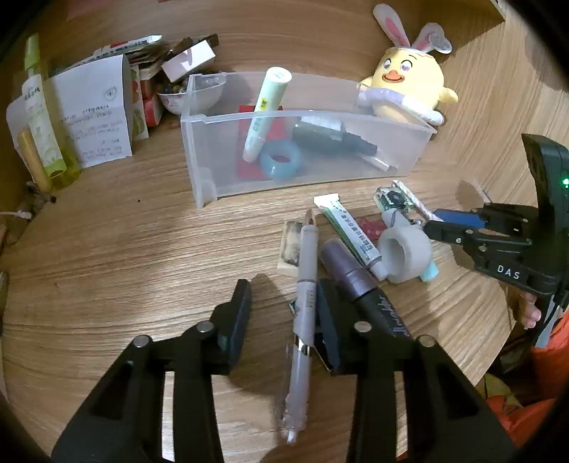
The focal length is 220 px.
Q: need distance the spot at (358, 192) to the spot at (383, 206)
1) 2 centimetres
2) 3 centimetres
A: 2
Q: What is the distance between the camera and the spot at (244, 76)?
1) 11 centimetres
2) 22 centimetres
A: 2
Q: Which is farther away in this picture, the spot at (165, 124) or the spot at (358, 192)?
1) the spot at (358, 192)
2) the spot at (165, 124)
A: 2
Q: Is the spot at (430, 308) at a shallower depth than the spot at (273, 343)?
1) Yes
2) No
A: 2
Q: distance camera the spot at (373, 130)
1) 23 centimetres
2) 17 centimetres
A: 2
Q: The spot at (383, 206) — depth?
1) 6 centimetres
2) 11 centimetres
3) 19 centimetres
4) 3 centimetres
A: 3
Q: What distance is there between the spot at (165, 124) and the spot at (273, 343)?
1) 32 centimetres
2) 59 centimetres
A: 1
